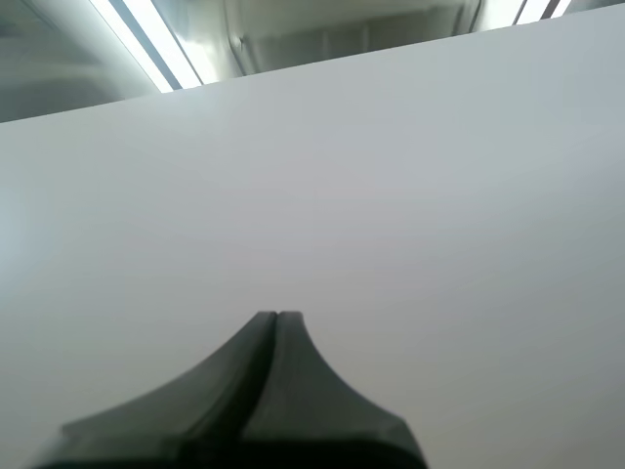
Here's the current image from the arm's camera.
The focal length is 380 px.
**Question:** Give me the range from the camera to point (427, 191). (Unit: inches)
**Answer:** It's roughly 19.5 inches from the lens.

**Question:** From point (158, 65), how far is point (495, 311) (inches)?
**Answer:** Looks like 76.9 inches.

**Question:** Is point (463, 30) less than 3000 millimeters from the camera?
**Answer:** yes

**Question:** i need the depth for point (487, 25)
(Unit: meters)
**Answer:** Its depth is about 2.039 meters.

